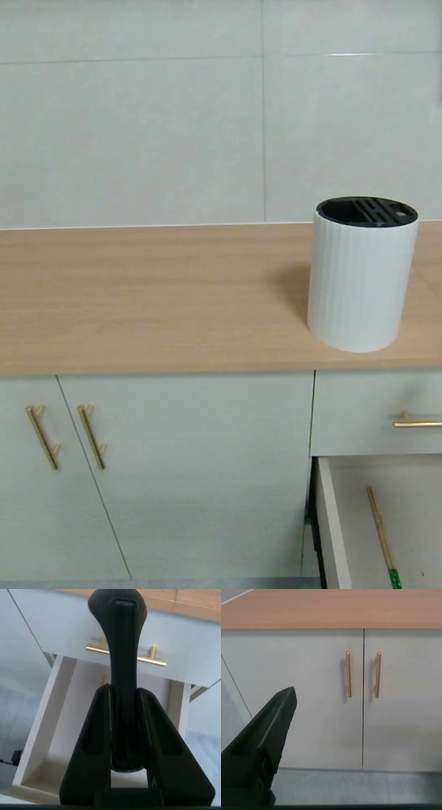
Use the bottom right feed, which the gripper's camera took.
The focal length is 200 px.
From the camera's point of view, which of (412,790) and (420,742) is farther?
(412,790)

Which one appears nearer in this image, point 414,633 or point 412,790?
point 414,633

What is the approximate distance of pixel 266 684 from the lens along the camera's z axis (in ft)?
1.97

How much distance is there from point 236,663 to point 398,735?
0.54 metres

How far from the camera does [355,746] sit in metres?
0.75

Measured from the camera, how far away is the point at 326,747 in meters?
0.77

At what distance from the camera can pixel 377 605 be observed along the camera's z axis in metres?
0.55

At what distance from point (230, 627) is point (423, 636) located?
44.6 cm

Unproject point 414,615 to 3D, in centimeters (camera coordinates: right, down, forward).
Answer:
(19.4, -19.8, 45.0)

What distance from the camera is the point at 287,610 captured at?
533 mm

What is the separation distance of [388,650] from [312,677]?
0.21 m

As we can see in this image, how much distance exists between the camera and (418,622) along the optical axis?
414 mm

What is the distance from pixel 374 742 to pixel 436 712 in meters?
0.25

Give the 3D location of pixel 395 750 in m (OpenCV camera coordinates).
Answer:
(0.245, 0.197, 0.738)

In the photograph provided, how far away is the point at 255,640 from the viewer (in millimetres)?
510

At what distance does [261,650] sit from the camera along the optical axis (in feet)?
1.73

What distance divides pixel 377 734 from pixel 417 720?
0.15 metres

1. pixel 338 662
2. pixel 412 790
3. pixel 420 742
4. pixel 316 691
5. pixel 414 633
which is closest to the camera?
pixel 414 633

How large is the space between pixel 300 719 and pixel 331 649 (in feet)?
0.92

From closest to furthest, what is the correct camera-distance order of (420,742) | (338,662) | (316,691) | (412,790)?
1. (338,662)
2. (316,691)
3. (420,742)
4. (412,790)

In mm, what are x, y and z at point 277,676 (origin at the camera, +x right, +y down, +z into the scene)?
(-147, -63, 575)

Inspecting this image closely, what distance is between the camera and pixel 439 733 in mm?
640

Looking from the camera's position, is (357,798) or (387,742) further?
(357,798)
